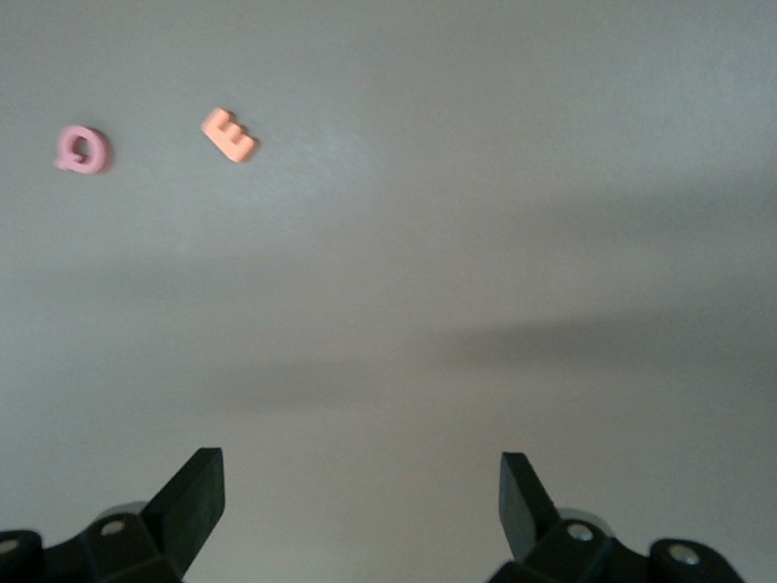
Longest side of the orange letter @ <228, 134> — how long? A rough figure will do. Say it as you would aloud. Answer: Four centimetres
Estimate the orange letter @ <228, 134>'s real width, not how big it looks in the image. A rough figure will do. Say it as you would aloud. Answer: Two centimetres
Can you tell how far the pink letter @ <83, 150> is from the camera? A rough figure will do. Say it as you would aloud. Answer: Thirty-three centimetres
Taking depth into account, what's the distance between the orange letter @ <228, 134> and the pink letter @ <83, 150>? A rough figure will do. Say it as you would aloud. Answer: Twelve centimetres
